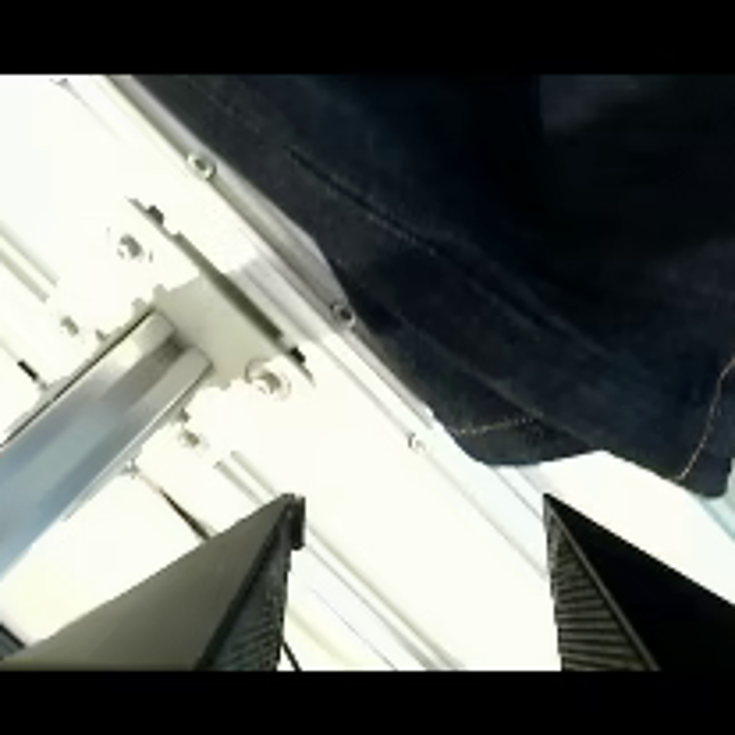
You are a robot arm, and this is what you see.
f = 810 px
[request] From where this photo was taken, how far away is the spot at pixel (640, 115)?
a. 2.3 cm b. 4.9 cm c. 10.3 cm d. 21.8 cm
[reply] d
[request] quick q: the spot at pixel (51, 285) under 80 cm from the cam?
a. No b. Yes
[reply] b
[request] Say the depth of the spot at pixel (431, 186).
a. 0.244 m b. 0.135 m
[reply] a
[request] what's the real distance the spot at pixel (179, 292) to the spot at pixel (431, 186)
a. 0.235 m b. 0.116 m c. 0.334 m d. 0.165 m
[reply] b
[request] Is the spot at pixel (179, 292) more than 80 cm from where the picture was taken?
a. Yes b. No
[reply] b
